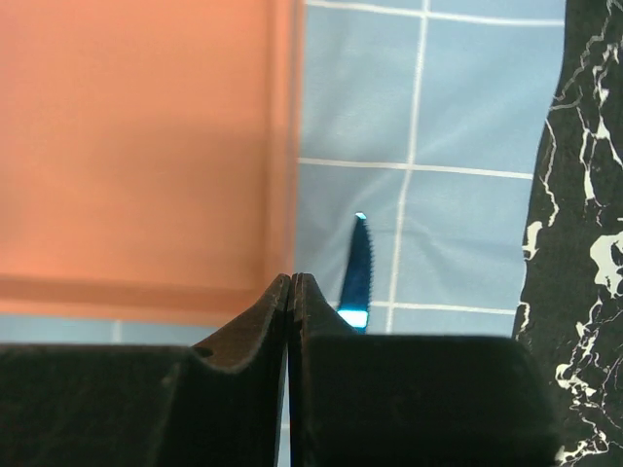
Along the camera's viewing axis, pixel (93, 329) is 0.225 m out.
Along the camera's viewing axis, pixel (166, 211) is 0.199 m out.
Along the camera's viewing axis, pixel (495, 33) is 0.204 m out.
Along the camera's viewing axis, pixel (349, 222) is 0.218 m out.
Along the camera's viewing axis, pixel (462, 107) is 0.210 m out.
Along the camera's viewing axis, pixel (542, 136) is 0.213 m out.
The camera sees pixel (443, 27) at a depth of 0.203 m.
